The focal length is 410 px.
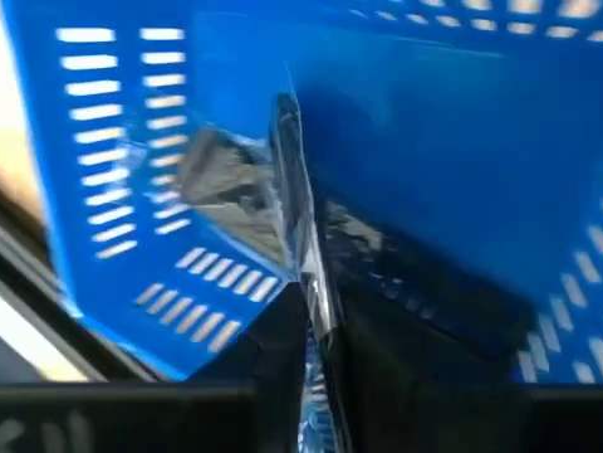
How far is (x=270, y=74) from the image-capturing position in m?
0.129

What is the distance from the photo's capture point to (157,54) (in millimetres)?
137

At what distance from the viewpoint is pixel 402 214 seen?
0.128 meters

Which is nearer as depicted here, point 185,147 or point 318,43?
point 318,43

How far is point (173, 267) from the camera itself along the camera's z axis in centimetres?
16.3

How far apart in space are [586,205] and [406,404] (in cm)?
7.6

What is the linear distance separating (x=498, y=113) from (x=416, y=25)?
1.19 inches

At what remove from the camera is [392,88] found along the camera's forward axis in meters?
0.114

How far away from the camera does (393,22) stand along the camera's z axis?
4.20 inches

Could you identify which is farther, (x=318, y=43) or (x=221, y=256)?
(x=221, y=256)

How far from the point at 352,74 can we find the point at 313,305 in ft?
0.219

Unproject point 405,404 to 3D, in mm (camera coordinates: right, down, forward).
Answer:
(16, 28, 65)

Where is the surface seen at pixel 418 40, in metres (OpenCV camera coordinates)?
(0.030, -0.047, 0.106)

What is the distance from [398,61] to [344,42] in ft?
0.053

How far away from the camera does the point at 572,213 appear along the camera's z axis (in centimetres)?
10.8

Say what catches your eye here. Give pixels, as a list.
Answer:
- thin silvery sachet (297, 239)

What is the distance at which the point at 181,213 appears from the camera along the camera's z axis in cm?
16.4

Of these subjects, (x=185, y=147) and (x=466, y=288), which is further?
(x=185, y=147)
